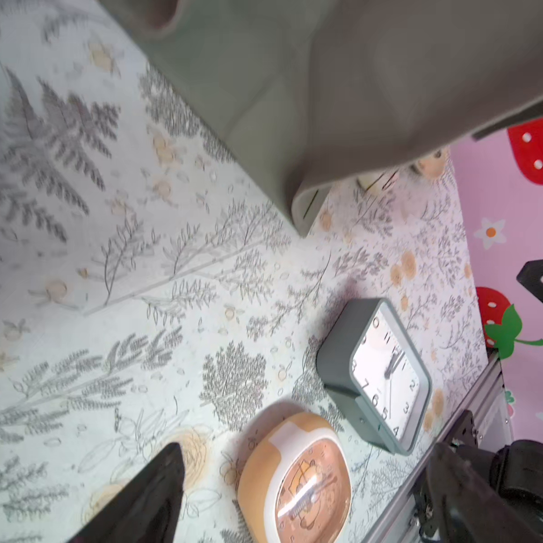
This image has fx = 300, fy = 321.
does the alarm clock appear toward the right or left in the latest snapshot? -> right
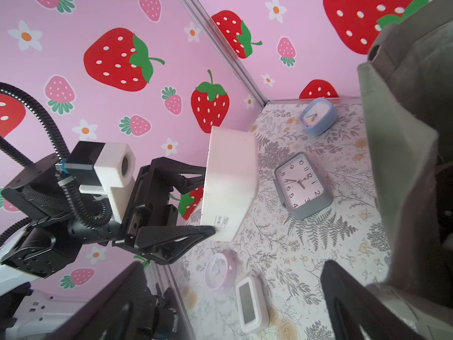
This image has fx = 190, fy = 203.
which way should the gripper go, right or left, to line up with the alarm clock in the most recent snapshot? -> right
